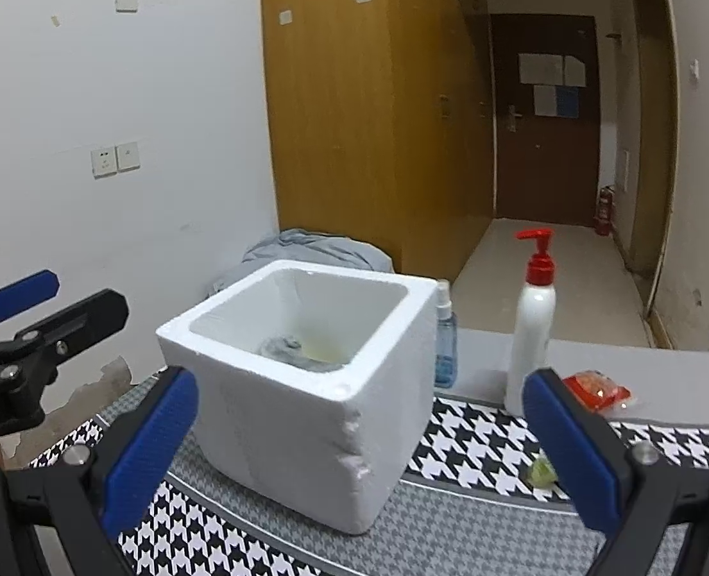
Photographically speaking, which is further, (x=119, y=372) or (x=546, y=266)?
(x=119, y=372)

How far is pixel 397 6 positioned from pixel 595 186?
2.892 meters

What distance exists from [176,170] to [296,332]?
107.2 centimetres

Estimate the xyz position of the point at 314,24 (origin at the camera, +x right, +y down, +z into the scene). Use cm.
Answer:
(-16.3, -104.1, 130.0)

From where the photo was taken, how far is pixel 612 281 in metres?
2.267

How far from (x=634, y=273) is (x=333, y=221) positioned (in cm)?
221.7

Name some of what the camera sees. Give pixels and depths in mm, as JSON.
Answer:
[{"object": "red packet", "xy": [597, 389], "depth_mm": 372}, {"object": "white pump bottle", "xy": [530, 334], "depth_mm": 349}, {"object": "small blue spray bottle", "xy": [446, 344], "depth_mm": 440}]

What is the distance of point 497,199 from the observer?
3692mm

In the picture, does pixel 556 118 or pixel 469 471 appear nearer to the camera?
pixel 469 471

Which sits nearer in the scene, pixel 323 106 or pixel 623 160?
pixel 323 106

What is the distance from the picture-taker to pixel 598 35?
2.519 metres

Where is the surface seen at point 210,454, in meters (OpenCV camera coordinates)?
(-0.135, 0.160, 0.332)

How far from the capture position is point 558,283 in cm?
233.8

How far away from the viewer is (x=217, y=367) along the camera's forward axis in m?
0.255

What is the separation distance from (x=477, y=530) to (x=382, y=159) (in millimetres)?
1343

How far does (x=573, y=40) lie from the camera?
2661 mm

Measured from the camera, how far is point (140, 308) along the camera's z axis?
1188mm

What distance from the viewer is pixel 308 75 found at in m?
1.413
